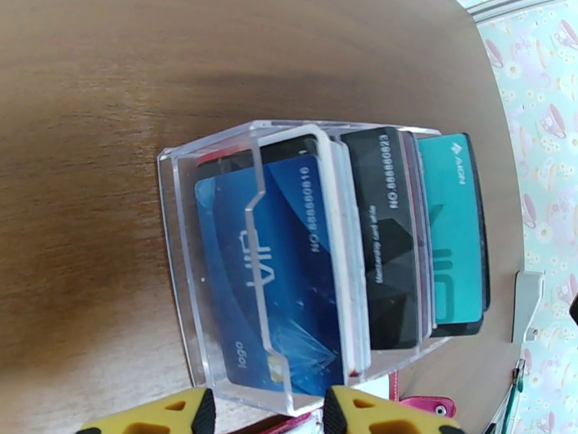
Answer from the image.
### From the viewpoint of someone looking back toward the camera, is the thin rectangular plastic credit cards at 334,312 right of the teal card at 452,239?
yes

### If a robot asked for the leftmost of the teal card at 452,239 and the thin rectangular plastic credit cards at 334,312 picked the teal card at 452,239, did it make a mistake?
yes

### Is the black card at 387,247's pixel column index in the image lower than the blue card at 281,280's?
no

### Camera's view: is leftward or rightward the way to push the black card at 387,247 so it ends up touching the blue card at 281,280?
leftward

